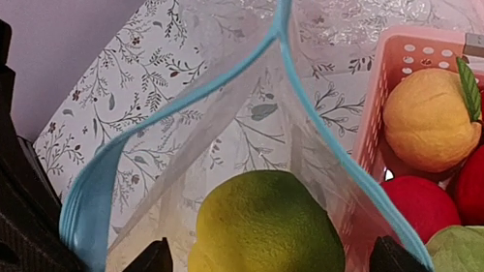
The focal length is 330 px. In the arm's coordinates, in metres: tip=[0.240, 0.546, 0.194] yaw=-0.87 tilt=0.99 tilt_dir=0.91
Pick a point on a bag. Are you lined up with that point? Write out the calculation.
Bag: at (277, 99)
Spot straight below the gripper: (278, 256)
Offset right in the picture: about -0.046 m
Offset up in the picture: about 0.150 m
Picture right, in the arm's axes = (cos(yaw), sin(yaw)) = (cos(-0.87), sin(-0.87)) = (0.645, -0.764)
Picture up, in the arm's axes = (-sin(yaw), cos(yaw)) = (0.764, 0.645)
Move = offset right * picture right + offset up * picture up = -0.046 * (0.645, -0.764) + 0.150 * (0.764, 0.645) = (0.085, 0.132) m
New position = tip + move = (0.240, 0.546) + (0.085, 0.132) = (0.325, 0.678) m
Distance to move = sqrt(0.085^2 + 0.132^2) = 0.157 m
Lined up (within 0.02 m)? 0.157 >= 0.02, so no
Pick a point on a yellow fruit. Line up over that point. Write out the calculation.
Yellow fruit: at (432, 135)
Spot straight below the gripper: (278, 256)
Offset right in the picture: about 0.077 m
Offset up in the picture: about 0.068 m
Picture right, in the arm's axes = (cos(yaw), sin(yaw)) = (cos(-0.87), sin(-0.87)) = (0.645, -0.764)
Picture up, in the arm's axes = (-sin(yaw), cos(yaw)) = (0.764, 0.645)
Move = offset right * picture right + offset up * picture up = 0.077 * (0.645, -0.764) + 0.068 * (0.764, 0.645) = (0.102, -0.015) m
New position = tip + move = (0.240, 0.546) + (0.102, -0.015) = (0.342, 0.531) m
Distance to move = sqrt(0.102^2 + (-0.015)^2) = 0.103 m
Lined up before moving (within 0.02 m)? 0.103 >= 0.02, so no
